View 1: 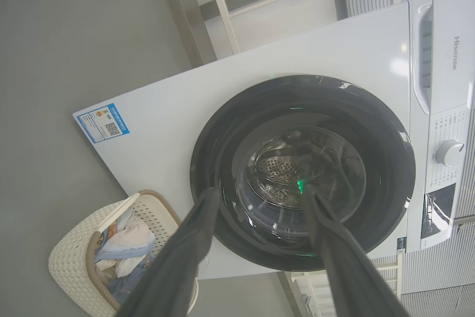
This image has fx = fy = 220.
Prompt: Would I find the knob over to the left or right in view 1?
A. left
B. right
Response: B.

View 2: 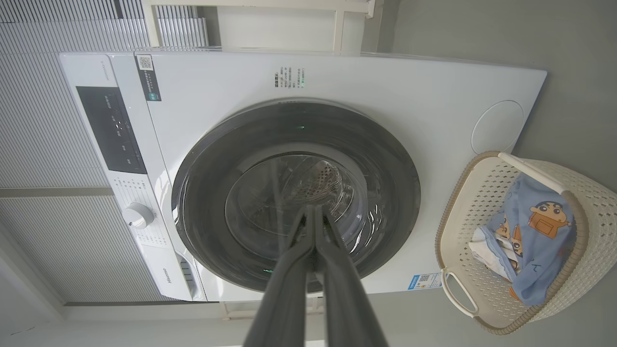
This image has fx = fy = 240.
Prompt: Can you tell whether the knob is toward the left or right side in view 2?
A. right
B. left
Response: B.

